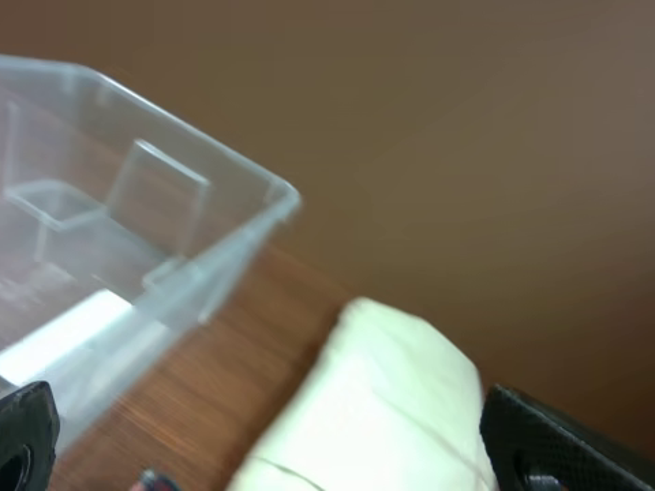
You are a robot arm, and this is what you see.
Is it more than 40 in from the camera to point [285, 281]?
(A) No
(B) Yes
(A)

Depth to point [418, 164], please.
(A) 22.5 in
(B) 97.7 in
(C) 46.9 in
(A)

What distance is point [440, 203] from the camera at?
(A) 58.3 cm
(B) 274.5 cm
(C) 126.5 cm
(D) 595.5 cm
(A)

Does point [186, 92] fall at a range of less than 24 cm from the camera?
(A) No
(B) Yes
(A)

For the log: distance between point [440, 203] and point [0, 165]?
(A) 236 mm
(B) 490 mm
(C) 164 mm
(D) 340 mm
(B)

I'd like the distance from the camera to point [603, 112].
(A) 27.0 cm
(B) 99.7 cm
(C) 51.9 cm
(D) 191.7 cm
(C)

